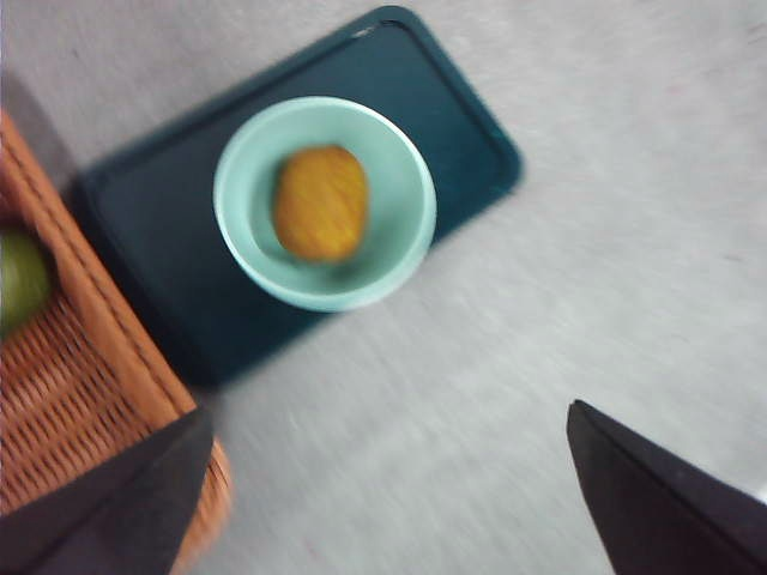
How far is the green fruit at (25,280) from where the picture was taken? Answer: 28.7 cm
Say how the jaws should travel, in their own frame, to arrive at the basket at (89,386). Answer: Left: 17.8 cm, then down: 9.4 cm, then forward: 17.4 cm
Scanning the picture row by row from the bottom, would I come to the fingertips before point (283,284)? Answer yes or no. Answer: Yes
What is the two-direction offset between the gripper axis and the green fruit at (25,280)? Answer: Left: 19.4 cm, then down: 2.6 cm
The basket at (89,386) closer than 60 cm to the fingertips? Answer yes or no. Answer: Yes
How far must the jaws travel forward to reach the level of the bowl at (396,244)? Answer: 21.3 cm
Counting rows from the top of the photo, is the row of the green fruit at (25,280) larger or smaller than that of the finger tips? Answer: Smaller
